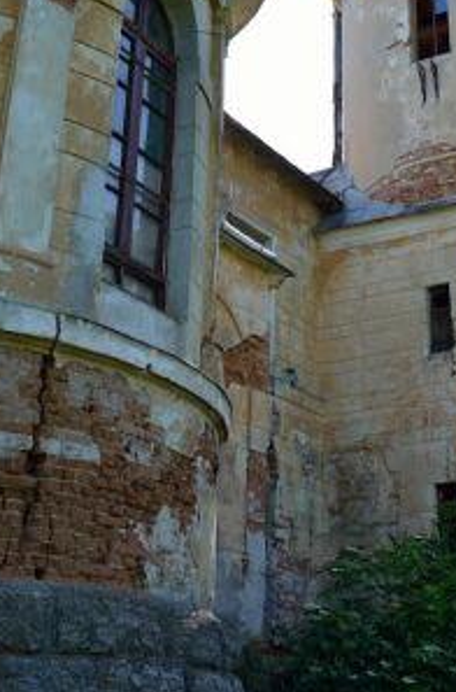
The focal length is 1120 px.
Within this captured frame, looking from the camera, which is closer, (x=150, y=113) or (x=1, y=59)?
(x=1, y=59)

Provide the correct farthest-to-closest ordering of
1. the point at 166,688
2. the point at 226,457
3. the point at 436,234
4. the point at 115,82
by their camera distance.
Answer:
the point at 436,234
the point at 226,457
the point at 115,82
the point at 166,688

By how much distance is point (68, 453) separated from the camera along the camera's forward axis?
6357 mm

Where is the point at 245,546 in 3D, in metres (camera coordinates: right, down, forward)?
(0.21, 2.26, 13.17)

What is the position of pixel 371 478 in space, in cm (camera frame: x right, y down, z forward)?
(195, 179, 1547)

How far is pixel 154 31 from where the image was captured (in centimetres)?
827

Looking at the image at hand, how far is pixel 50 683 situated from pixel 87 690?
0.71 feet

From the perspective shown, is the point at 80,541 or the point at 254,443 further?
the point at 254,443

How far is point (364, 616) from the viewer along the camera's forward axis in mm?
9059

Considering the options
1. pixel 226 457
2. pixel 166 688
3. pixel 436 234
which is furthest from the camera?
pixel 436 234

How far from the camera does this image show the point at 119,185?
7628 mm

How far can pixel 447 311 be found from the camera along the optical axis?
1578 cm

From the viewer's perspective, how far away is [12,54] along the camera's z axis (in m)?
6.80

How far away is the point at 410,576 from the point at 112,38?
16.6ft

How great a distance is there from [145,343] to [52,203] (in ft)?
3.29

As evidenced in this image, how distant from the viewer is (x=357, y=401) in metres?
15.9

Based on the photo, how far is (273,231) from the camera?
1598 cm

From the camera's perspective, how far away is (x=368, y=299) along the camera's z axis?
16.4 meters

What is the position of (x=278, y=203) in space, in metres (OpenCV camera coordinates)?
(0.72, -2.06, 16.21)

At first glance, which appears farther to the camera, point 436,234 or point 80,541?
point 436,234

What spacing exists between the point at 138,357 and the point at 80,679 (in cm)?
183

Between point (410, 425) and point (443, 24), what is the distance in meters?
6.87

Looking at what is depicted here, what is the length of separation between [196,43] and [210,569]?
3.81 meters
